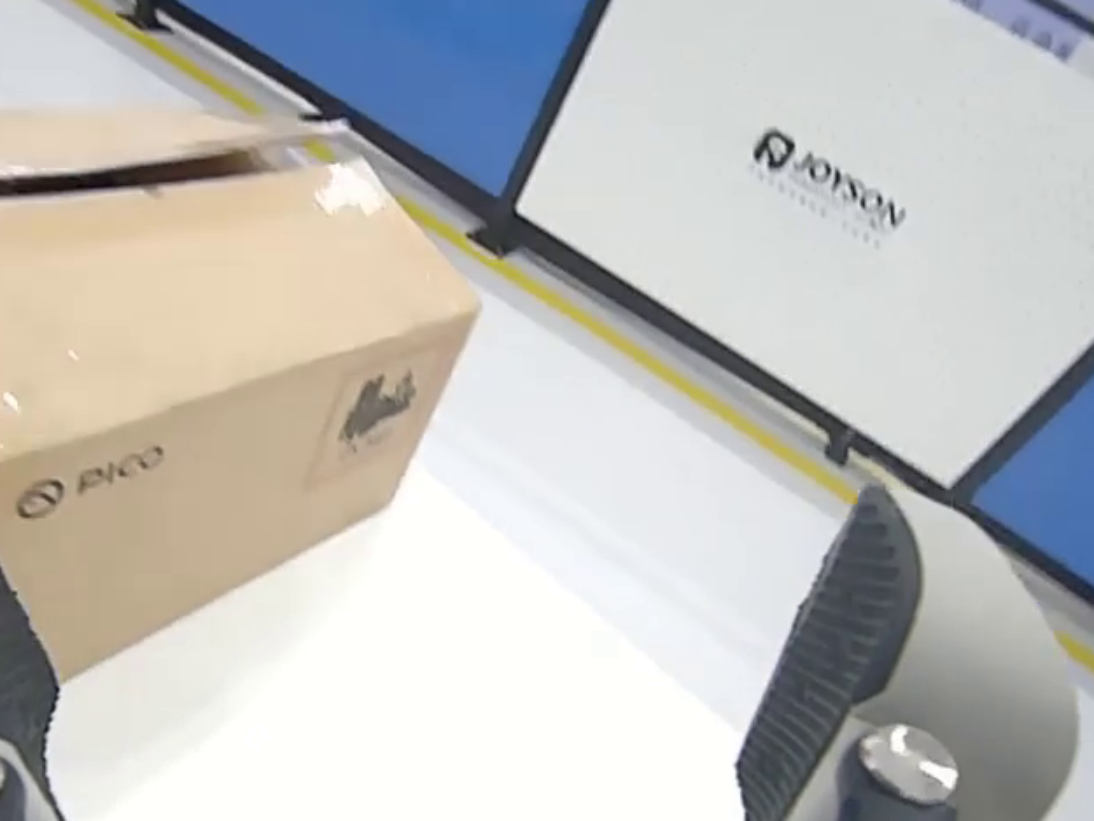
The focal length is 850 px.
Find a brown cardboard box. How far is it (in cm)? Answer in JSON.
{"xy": [133, 349], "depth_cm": 33.4}
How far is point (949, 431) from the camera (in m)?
2.26
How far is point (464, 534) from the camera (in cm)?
57.5
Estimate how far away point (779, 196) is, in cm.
222.8
